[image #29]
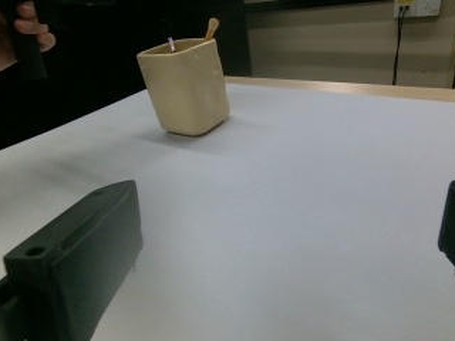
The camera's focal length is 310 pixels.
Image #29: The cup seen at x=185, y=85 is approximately 9.8 cm in width.
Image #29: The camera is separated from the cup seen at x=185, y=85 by 37.1 cm.
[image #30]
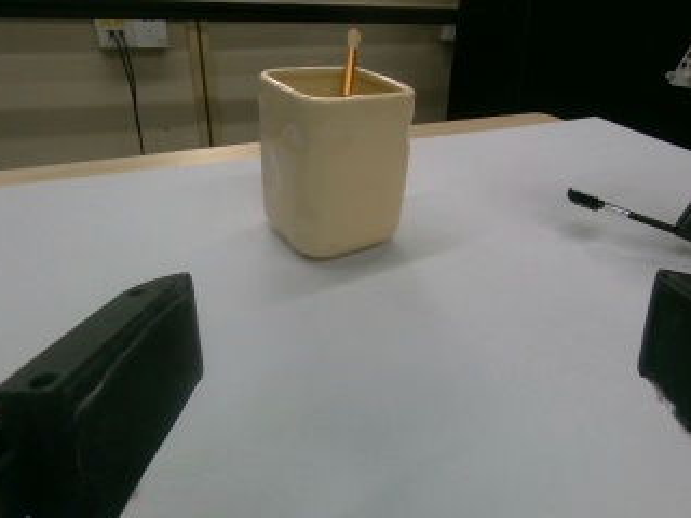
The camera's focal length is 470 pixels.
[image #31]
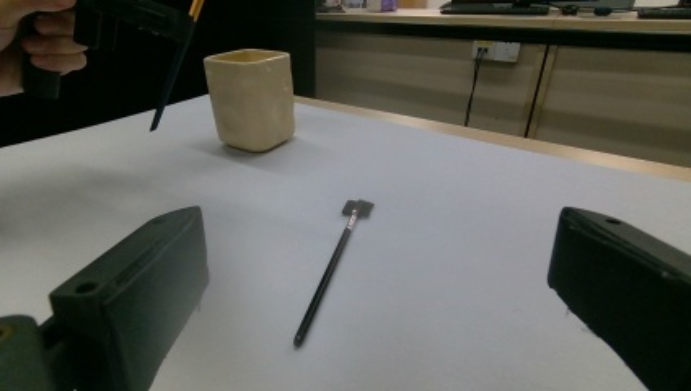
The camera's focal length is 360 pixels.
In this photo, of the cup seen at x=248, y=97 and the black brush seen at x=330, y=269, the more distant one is the cup.
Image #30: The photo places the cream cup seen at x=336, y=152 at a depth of 27.5 cm.
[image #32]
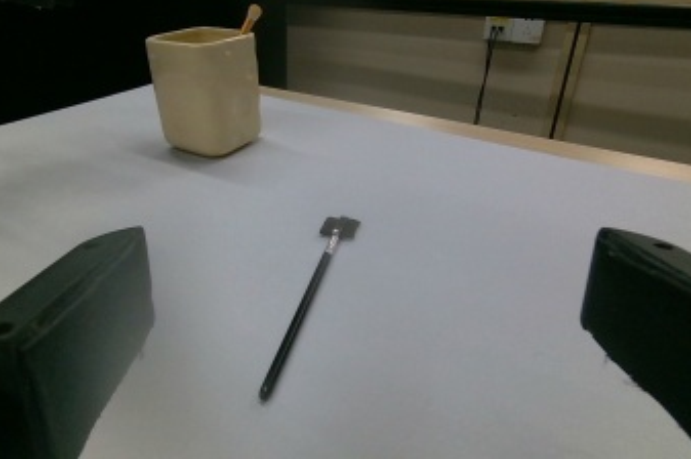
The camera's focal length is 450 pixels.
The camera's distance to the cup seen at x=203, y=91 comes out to 40.3 cm.
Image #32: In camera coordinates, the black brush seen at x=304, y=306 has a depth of 25.4 cm.
